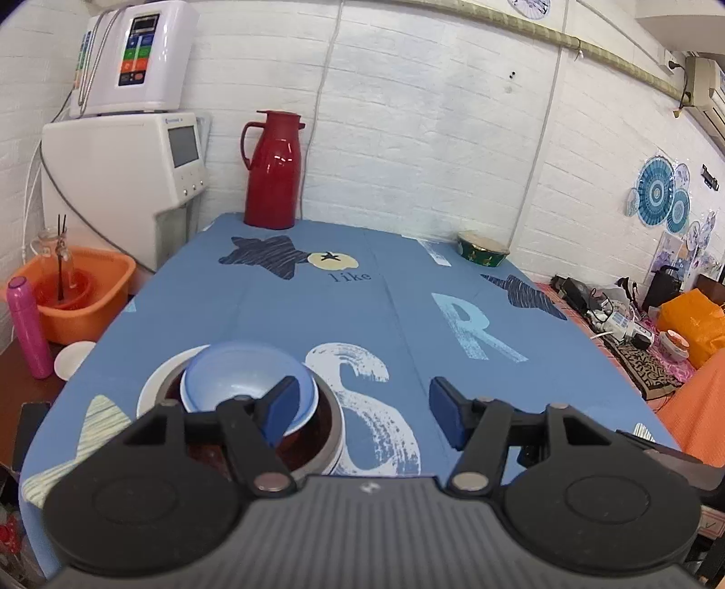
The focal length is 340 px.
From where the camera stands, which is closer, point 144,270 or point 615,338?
point 144,270

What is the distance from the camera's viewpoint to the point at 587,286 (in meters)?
1.059

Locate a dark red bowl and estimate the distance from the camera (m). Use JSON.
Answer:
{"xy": [312, 430], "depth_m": 0.244}

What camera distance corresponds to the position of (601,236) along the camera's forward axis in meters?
1.092

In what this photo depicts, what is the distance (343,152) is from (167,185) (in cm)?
47.5

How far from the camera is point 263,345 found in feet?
0.959

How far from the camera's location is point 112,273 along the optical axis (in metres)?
0.650

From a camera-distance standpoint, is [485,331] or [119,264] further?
[119,264]

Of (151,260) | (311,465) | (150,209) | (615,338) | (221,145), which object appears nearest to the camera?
(311,465)

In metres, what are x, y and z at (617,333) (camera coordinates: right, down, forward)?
(0.784, 0.105, 0.881)

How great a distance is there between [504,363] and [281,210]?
63.3 cm

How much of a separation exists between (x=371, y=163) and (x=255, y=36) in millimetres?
508

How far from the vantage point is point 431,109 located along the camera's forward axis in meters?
0.831

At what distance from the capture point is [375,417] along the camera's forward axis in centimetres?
35.1

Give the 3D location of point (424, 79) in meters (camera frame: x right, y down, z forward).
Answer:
(0.140, -0.614, 0.785)

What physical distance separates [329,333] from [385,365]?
3.75 inches

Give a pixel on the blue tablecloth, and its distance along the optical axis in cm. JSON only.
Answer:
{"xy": [362, 308], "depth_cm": 55.9}

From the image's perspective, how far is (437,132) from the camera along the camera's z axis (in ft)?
2.841

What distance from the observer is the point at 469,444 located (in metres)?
0.075
